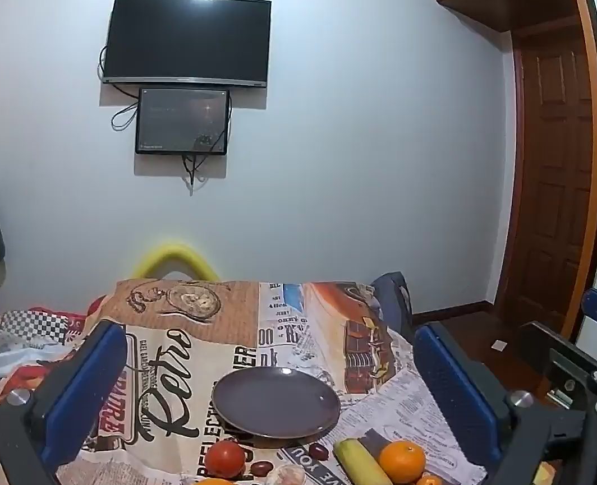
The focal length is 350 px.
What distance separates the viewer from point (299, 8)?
1.413 metres

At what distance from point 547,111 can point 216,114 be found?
1980mm

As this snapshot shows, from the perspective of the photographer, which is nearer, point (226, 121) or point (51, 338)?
point (51, 338)

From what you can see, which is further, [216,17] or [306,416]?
[216,17]

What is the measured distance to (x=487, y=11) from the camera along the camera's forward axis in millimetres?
1581

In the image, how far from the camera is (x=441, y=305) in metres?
2.132

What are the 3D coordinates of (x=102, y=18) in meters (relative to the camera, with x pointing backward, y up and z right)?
(-1.136, 1.014, -0.872)

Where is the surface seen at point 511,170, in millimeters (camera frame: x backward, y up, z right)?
(-1996, 467, 1467)

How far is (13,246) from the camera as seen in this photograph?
4.016 ft

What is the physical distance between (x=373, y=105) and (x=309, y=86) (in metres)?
0.361

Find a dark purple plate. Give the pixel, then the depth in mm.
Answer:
[276,402], 502 mm

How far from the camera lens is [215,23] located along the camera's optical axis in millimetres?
1258

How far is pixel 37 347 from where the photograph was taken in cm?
67.2

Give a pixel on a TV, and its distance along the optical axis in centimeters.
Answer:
(186,40), 123.8 centimeters

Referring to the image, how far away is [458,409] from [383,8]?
201.8cm

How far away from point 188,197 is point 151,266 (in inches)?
14.02

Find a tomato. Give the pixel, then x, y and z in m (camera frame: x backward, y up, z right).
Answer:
(225, 458), at (-0.340, -0.255, -0.079)

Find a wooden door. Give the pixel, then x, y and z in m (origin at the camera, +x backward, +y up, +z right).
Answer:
(556,178), at (-1.657, 0.364, 1.598)

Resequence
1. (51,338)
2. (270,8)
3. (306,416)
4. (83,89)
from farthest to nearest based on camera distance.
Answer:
(270,8) → (83,89) → (51,338) → (306,416)

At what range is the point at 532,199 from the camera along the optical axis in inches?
72.87

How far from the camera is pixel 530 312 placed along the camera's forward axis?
185.6cm
